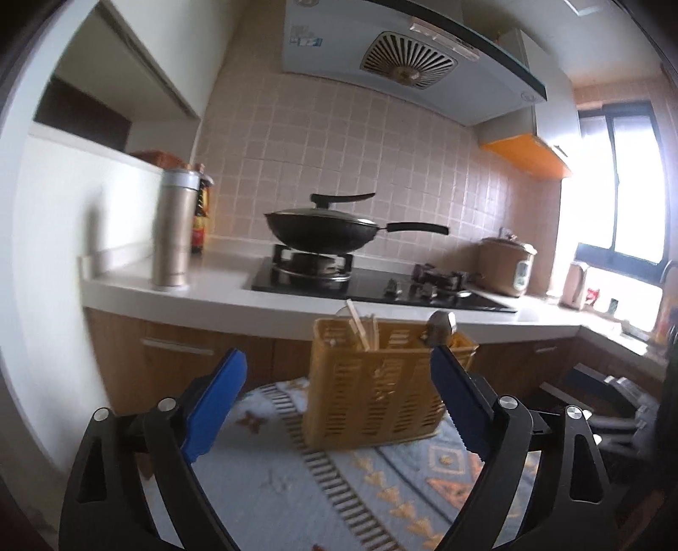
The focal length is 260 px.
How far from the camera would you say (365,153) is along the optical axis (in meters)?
0.940

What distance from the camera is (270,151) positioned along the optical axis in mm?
863

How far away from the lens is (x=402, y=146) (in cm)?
96.3

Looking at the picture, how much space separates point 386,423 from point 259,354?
0.242m

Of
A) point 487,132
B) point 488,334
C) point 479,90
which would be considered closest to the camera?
point 488,334

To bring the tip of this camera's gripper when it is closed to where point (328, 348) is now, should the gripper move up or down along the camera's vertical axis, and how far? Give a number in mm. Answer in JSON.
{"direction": "down", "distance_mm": 26}

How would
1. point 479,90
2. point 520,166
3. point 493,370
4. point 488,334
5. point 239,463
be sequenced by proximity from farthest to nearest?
point 520,166
point 479,90
point 493,370
point 488,334
point 239,463

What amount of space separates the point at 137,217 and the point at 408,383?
0.706 meters

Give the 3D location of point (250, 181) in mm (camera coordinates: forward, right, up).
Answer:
(875, -323, 368)

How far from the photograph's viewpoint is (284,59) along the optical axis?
694 millimetres

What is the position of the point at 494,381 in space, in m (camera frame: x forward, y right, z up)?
(0.587, 0.431, -0.277)

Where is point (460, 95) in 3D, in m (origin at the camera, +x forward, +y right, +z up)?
(0.770, 0.492, 0.748)

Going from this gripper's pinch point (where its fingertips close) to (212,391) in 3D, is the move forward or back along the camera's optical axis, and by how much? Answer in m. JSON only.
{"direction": "back", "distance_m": 0.049}

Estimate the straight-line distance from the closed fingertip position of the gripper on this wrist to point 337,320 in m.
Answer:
0.164

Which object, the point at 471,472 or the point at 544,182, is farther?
the point at 544,182

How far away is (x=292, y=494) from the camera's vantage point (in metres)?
0.192

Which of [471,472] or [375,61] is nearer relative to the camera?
[471,472]

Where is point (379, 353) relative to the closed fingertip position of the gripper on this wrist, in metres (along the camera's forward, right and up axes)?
(0.107, 0.039, -0.033)

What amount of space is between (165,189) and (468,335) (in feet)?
2.067

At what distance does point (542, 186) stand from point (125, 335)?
190.1 cm

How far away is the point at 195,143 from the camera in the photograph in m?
0.772

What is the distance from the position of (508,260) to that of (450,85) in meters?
0.750

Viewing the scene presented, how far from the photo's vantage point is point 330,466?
0.781ft

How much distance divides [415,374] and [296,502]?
7.21 inches

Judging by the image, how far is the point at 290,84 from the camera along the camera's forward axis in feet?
2.647

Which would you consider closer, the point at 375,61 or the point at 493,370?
the point at 493,370

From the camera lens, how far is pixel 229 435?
252 mm
